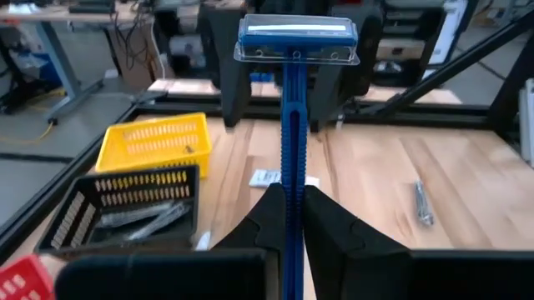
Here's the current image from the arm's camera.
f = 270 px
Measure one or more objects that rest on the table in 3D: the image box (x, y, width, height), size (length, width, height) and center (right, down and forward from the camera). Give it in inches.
black plastic basket: [36, 166, 163, 93]; [6.0, 4.5, 2.0]; [-6.3, 3.2, 12.8] in

